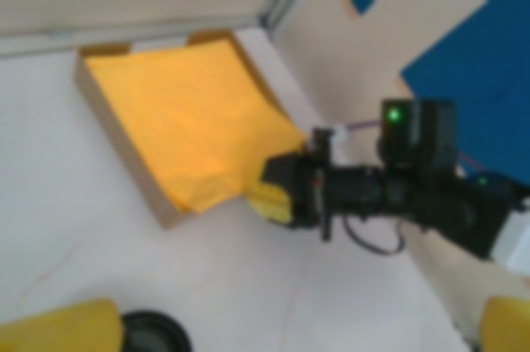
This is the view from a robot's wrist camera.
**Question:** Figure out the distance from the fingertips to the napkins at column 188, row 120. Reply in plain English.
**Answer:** The distance separating the napkins at column 188, row 120 from the fingertips is 37.4 cm.

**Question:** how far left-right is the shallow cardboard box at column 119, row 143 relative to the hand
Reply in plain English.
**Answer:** The side offset from the fingertips to the shallow cardboard box at column 119, row 143 works out to 19.4 cm to the left.

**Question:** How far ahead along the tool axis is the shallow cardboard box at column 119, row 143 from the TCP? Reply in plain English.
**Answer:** Counting only the direction the gripper points, the shallow cardboard box at column 119, row 143 is ahead of the jaw tips by 30.1 cm.

